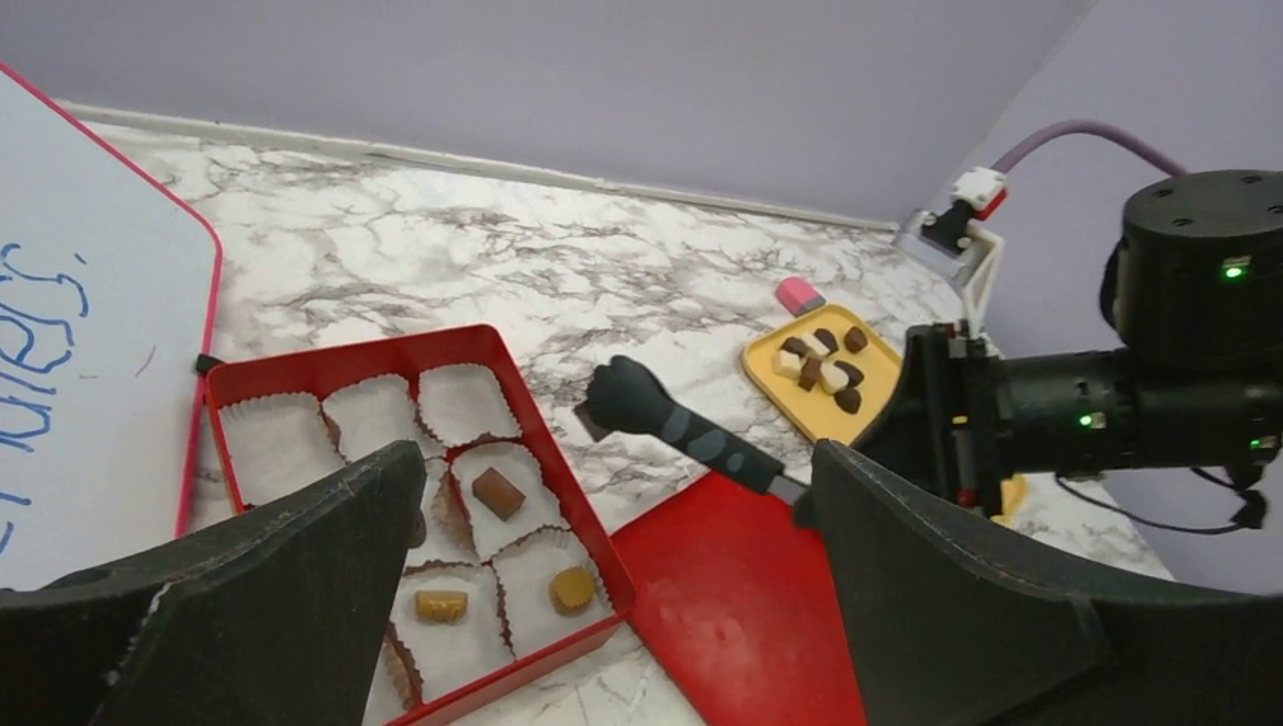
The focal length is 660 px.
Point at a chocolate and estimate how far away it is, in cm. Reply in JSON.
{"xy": [497, 492], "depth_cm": 47.1}
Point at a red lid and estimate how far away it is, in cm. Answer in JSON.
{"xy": [737, 616], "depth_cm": 49.7}
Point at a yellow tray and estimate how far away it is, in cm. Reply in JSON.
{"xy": [808, 407], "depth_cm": 68.4}
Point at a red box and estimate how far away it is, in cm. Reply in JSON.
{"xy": [313, 371], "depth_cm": 46.0}
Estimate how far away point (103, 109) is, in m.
0.599
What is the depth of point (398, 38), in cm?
63.6
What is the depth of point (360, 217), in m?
0.630
